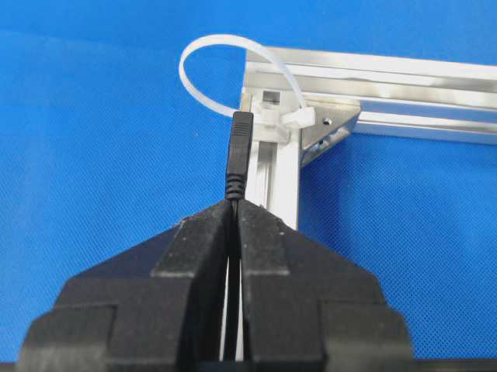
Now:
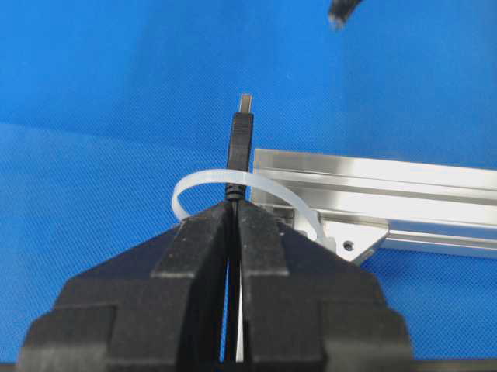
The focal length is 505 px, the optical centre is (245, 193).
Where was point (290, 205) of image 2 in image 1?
[277, 89]
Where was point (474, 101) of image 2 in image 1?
[446, 17]
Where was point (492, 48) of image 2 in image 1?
out of view
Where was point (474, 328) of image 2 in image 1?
[435, 199]
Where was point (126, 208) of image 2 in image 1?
[133, 103]
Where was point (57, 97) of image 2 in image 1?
[70, 11]
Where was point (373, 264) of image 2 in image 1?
[348, 146]
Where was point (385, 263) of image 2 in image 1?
[360, 147]
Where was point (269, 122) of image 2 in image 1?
[261, 34]
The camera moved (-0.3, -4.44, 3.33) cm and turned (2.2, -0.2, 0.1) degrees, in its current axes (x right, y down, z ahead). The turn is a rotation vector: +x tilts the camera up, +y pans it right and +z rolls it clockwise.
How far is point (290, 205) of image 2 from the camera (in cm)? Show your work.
In image 1: (277, 89)
Lens distortion: small
Corrected for the turn = (277, 89) rotated by (-2.2, 0.2, -0.1) degrees = (278, 109)
Shift in y = 109 − 205 = -96 px
Pixels from centre = 109 − 193 = -84 px
Depth = (focal length × move down − pixels from centre × move ahead) ÷ shift = (505 × (-4.44) − (-84) × 3.33) ÷ (-96) = (-2242.2 − (-279.72)) ÷ (-96) = -1962.48 ÷ (-96) = 20.4 cm
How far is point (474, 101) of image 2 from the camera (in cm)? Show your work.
In image 1: (446, 17)
Lens distortion: small
Corrected for the turn = (446, 17) rotated by (-2.2, 0.2, -0.1) degrees = (445, 38)
Shift in y = 38 − 101 = -63 px
Pixels from centre = 38 − 193 = -155 px
Depth = (focal length × move down − pixels from centre × move ahead) ÷ shift = (505 × (-4.44) − (-155) × 3.33) ÷ (-63) = (-2242.2 − (-516.15)) ÷ (-63) = -1726.05 ÷ (-63) = 27.4 cm
